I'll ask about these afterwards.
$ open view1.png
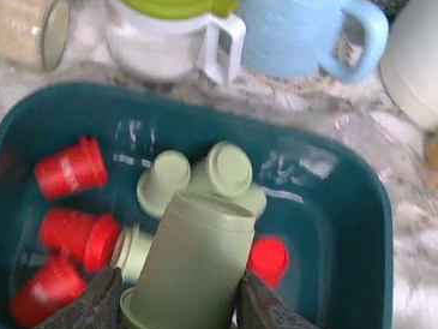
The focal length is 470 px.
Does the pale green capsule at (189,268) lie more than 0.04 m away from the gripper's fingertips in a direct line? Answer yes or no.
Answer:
no
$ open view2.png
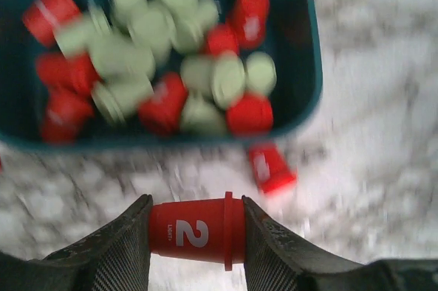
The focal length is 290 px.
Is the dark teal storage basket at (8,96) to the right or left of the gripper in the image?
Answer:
left
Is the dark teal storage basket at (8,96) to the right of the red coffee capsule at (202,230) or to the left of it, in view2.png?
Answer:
left
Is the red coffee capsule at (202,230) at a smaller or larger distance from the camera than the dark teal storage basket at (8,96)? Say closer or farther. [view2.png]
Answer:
closer
